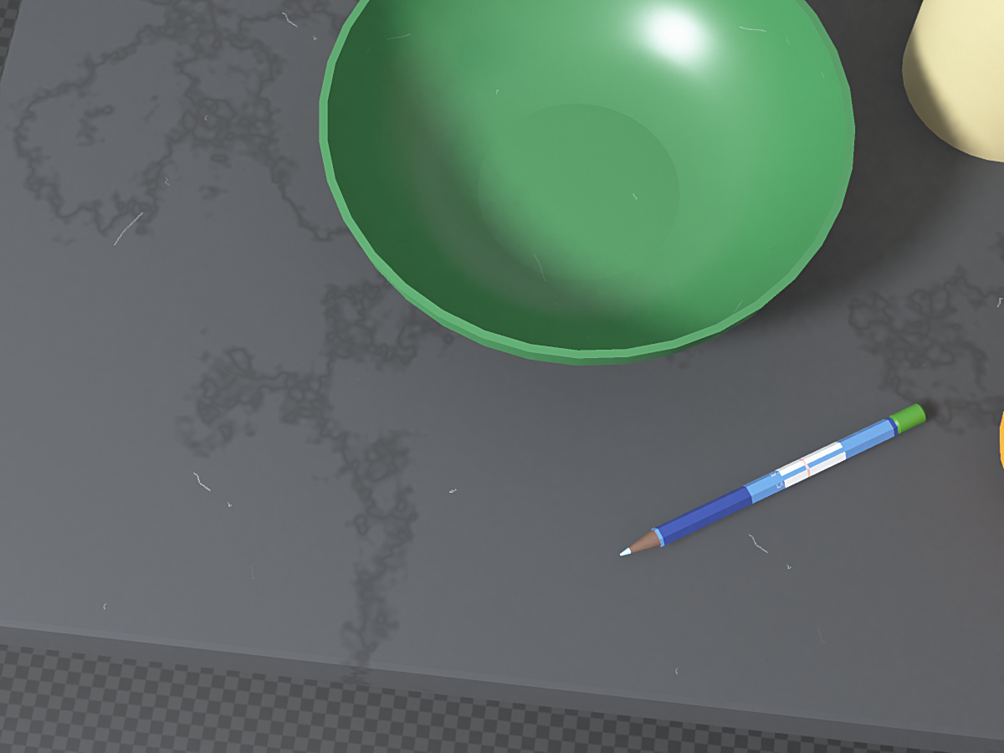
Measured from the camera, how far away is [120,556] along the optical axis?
2.131 feet

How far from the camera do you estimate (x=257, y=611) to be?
2.107ft

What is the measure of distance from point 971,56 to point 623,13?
0.447 ft

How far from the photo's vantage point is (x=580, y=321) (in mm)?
678

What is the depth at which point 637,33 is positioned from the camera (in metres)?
0.723

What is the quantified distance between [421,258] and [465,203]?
3.8 centimetres

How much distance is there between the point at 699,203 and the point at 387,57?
132mm

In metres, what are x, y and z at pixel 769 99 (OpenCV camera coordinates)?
(0.103, -0.106, 0.701)

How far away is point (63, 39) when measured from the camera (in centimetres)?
73.7

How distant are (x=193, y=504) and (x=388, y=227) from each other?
0.124 metres

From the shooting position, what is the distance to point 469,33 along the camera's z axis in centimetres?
71.6

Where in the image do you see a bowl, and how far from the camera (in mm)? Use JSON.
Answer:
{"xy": [587, 164], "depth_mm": 713}

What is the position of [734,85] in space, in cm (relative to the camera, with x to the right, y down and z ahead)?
(9.0, -11.3, 71.1)

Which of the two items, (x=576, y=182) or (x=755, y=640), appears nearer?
(x=755, y=640)

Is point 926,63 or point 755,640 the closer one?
point 755,640

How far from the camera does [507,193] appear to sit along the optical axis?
70.7cm

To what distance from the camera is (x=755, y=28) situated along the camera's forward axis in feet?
2.301
